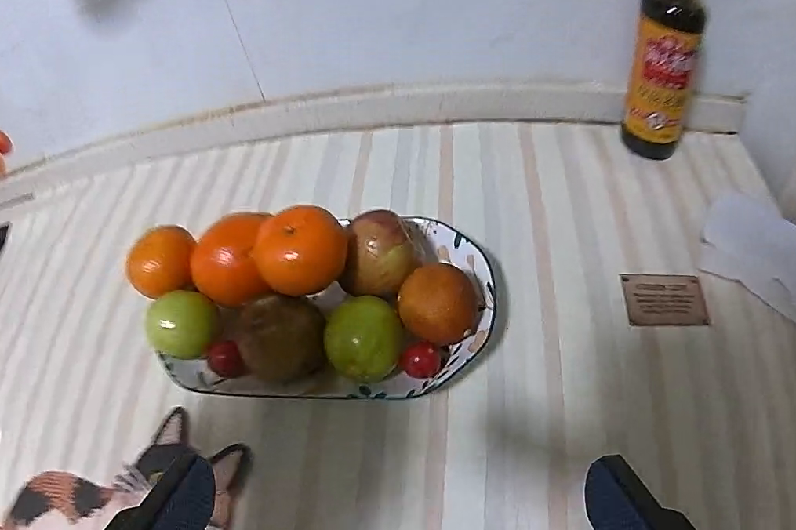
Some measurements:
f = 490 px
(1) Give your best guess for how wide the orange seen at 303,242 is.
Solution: ~6.1cm
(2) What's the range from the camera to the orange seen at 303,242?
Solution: ~30.0cm
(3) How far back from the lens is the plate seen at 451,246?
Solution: ~37.7cm
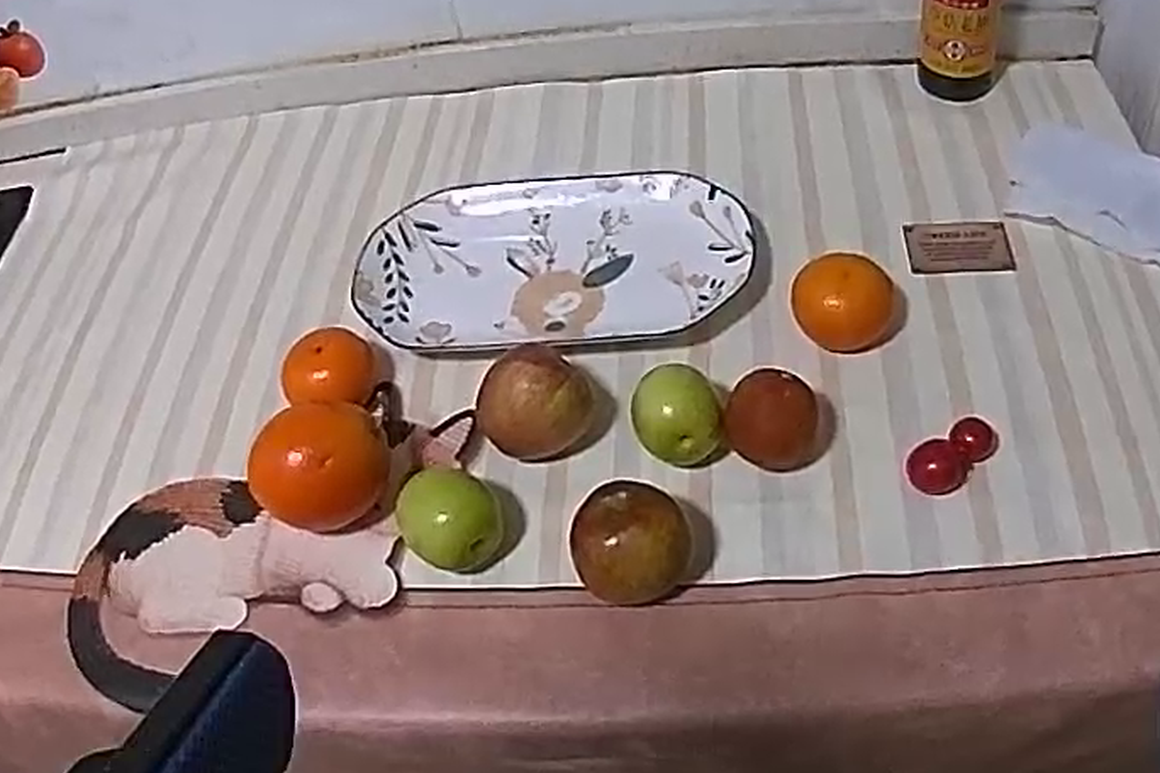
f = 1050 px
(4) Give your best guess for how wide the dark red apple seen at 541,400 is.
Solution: ~6.7cm
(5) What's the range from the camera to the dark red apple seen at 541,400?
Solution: ~58.8cm
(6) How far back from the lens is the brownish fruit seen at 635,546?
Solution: ~52.7cm
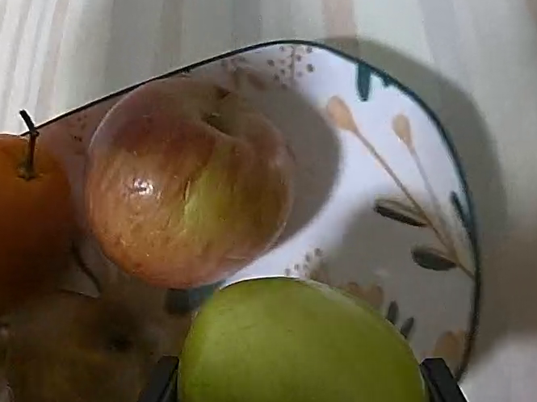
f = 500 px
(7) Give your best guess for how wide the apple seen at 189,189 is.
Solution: ~6.0cm
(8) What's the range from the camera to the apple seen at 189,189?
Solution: ~12.7cm
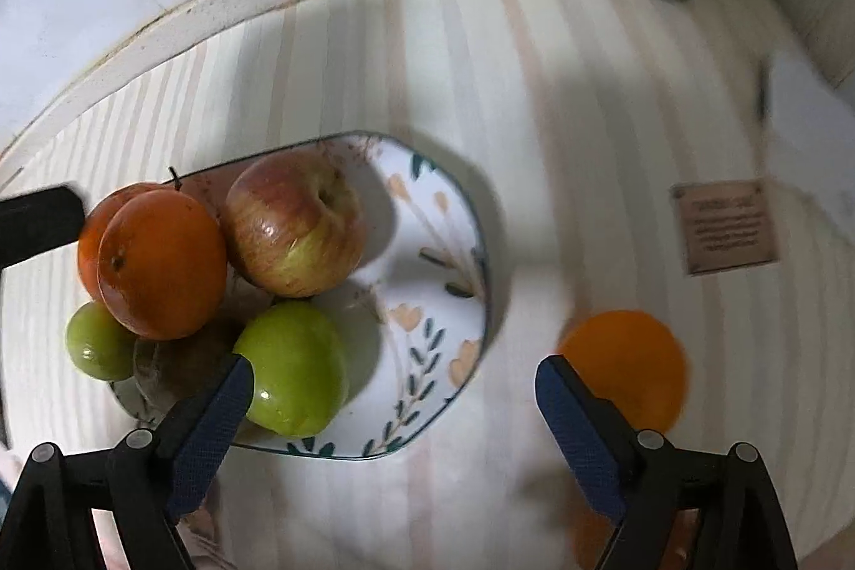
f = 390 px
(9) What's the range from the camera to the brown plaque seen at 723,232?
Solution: ~15.1cm
